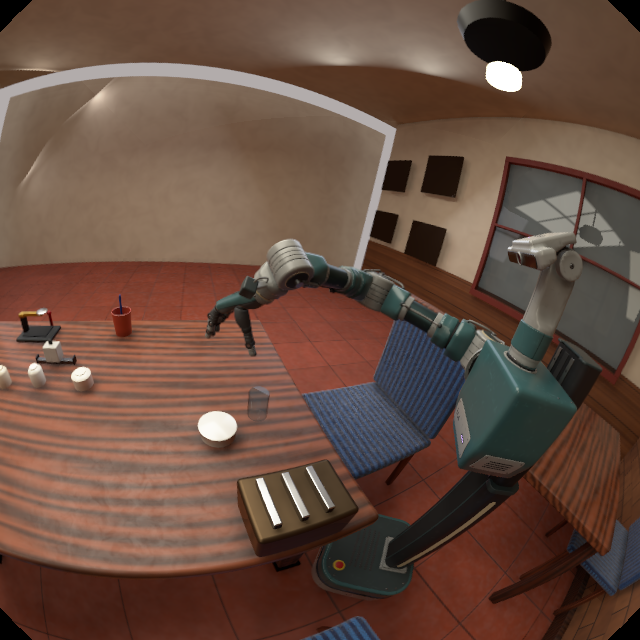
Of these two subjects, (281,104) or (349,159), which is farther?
(349,159)

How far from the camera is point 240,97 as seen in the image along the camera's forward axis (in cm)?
336.8

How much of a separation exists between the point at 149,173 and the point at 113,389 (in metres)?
4.589

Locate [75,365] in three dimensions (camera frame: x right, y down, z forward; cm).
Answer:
(-87.9, 16.4, 62.7)

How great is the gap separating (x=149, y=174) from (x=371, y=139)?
15.363 ft

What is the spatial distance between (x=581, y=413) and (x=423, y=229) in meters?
3.320

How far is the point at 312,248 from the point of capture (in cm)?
555.3

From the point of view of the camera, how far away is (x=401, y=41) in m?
1.483

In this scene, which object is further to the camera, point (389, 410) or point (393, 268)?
point (393, 268)

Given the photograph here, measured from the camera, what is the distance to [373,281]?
0.655 metres

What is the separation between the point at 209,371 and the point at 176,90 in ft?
16.844

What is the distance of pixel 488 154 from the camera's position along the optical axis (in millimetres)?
2554

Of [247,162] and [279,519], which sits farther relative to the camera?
[247,162]

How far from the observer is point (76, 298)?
7.542 ft

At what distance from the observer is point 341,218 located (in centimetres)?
550.2

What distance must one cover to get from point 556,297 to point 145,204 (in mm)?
5249

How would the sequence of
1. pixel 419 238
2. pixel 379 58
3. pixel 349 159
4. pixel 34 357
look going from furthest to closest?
1. pixel 349 159
2. pixel 419 238
3. pixel 379 58
4. pixel 34 357

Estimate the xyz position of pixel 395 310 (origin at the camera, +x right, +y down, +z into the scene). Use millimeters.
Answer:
(192, -24, 642)

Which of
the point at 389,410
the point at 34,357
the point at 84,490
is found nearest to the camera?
the point at 84,490

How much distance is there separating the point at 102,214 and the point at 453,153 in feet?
19.842

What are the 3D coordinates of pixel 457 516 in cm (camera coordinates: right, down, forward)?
(36.8, 52.6, 48.4)

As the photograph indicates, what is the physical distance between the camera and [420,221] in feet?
12.566

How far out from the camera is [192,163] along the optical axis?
3.662 meters
